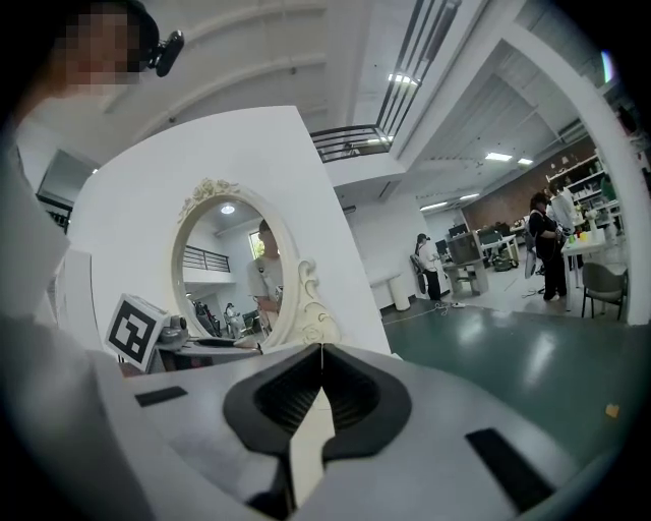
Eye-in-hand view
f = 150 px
> Depth to the point at column 449, row 145, please. Tell me briefly.
1.70 meters from the camera.
> What depth would a depth sensor at the camera report for the point at column 360, row 207? Answer in a sentence.
It's roughly 3.27 meters from the lens.
> Is it the case that the point at column 258, row 206 is closer to the camera than the point at column 383, row 162? Reply YES or NO.
YES
> Roughly how much farther back than the point at column 252, row 128 is the point at column 422, row 352? Answer in a sentence.
My estimate is 0.78 meters.
